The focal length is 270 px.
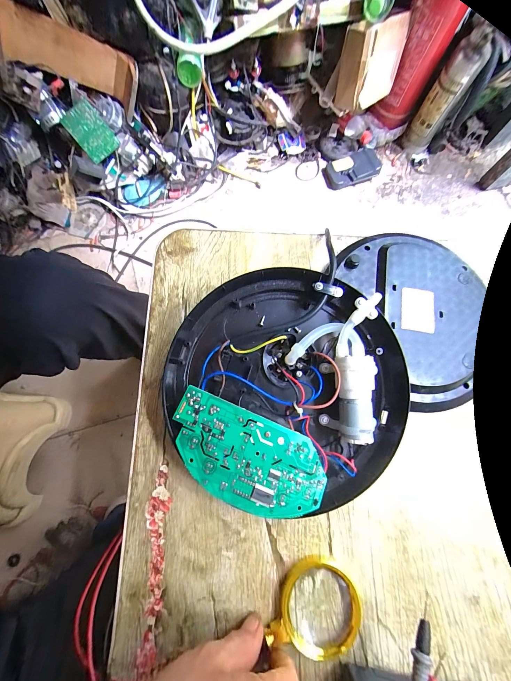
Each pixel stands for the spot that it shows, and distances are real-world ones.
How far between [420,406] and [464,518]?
0.119m

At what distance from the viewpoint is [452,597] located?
25.6cm

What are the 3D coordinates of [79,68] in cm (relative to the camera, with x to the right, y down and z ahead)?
(-47.8, -73.9, 74.3)

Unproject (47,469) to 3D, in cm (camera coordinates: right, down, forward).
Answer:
(-52.1, 32.3, 68.7)

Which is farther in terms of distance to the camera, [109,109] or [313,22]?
[109,109]

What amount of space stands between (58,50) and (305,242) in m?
0.902

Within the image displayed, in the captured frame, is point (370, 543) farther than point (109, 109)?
No

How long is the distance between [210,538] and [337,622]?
0.131m

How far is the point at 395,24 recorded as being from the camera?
2.357 ft

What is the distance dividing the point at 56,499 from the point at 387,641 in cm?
74.9

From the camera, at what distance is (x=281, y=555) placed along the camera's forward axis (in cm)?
25.4

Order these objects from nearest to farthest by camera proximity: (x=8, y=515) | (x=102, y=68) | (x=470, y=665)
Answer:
(x=470, y=665)
(x=8, y=515)
(x=102, y=68)

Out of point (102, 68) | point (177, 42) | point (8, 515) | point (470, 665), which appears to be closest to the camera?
point (470, 665)

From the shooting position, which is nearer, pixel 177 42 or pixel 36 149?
pixel 177 42

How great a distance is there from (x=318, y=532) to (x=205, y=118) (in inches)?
43.34

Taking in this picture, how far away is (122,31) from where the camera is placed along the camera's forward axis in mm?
704

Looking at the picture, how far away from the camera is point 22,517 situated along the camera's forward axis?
0.640 meters

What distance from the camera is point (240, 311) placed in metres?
0.282

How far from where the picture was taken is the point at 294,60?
2.555 feet

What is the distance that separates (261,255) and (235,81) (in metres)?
0.846

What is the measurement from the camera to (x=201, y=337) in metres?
0.274

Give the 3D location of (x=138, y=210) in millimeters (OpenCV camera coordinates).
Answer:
(-371, -411, 866)

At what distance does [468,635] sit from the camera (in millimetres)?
248
